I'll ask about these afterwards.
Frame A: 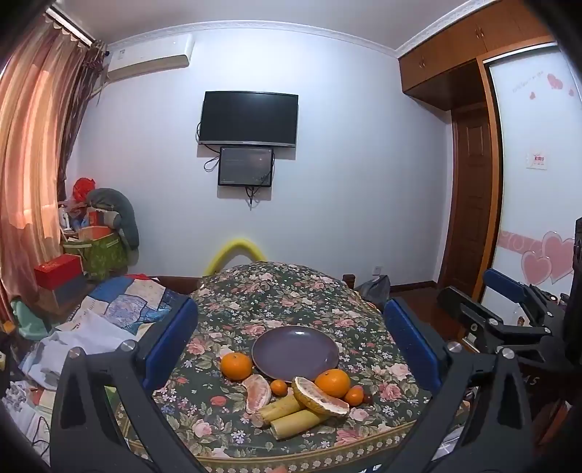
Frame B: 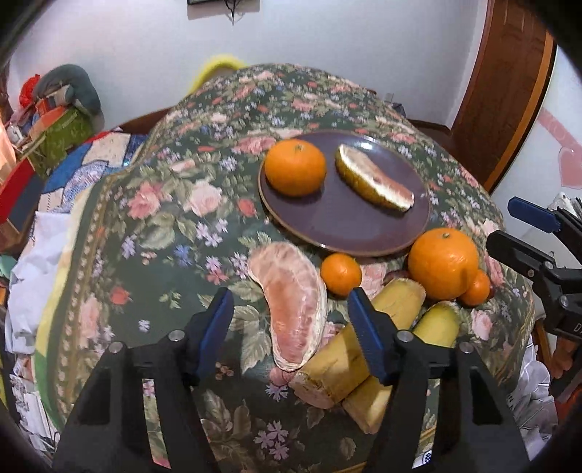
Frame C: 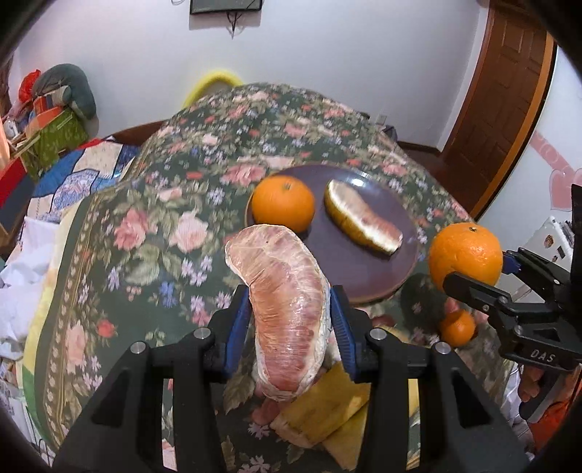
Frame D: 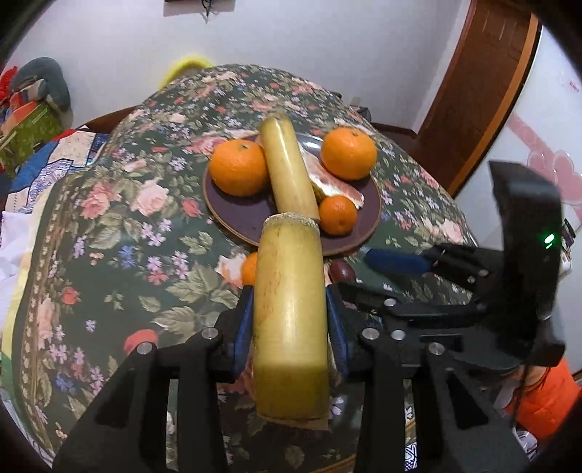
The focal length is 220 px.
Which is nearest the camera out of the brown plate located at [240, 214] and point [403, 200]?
The brown plate located at [240, 214]
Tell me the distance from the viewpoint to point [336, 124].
About 1.3 ft
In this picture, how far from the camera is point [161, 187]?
About 0.7 ft
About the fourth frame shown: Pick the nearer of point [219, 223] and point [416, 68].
Point [219, 223]
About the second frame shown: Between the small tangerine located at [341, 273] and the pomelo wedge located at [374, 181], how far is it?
About 0.4 ft
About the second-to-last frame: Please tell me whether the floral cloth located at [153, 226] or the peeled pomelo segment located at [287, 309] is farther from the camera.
The floral cloth
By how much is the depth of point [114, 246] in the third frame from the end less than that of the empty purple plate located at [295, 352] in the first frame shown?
0.9 ft
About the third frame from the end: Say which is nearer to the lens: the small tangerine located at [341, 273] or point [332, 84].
The small tangerine located at [341, 273]
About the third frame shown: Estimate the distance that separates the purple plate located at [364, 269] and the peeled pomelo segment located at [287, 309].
About 0.4 ft
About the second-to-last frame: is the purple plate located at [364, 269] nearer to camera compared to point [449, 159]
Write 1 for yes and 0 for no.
1
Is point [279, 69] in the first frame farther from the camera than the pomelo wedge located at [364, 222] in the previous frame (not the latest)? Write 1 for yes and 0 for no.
1
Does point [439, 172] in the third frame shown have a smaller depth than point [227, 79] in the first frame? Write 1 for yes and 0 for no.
0
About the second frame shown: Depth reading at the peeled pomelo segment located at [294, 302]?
About 0.5 ft
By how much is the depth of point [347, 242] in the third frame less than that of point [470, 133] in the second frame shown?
3.9 ft
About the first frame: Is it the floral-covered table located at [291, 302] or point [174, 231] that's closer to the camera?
The floral-covered table located at [291, 302]
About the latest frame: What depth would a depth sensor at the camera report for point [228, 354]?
About 0.2 ft
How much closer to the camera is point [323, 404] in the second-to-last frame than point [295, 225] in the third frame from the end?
0.3 ft
